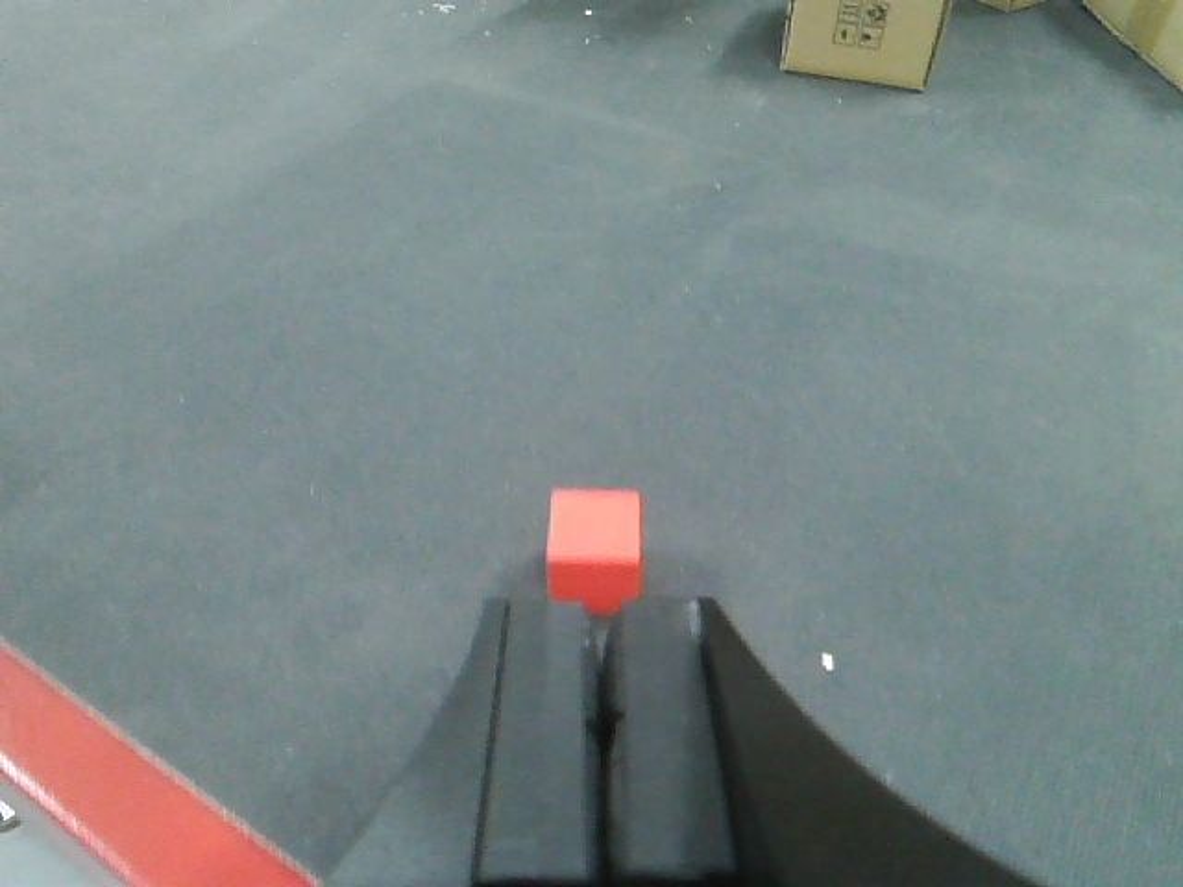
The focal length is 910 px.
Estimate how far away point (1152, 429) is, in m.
0.445
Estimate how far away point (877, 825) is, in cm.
7.5
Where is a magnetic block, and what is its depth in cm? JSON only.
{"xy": [592, 547], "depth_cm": 34.7}
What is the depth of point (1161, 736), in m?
0.328
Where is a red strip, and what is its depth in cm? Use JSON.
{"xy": [111, 797], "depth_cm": 30.9}
